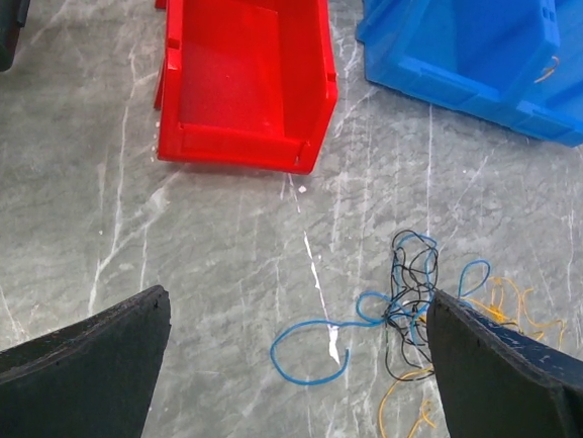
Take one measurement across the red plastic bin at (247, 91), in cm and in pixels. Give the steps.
Physical size ≈ 12.5 cm
Edge pixels: (158, 86), (336, 86)
Size in pixels = 336 - 158 = 178 px
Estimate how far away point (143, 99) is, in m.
0.336
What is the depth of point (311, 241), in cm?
37.7
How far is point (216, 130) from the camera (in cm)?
30.6
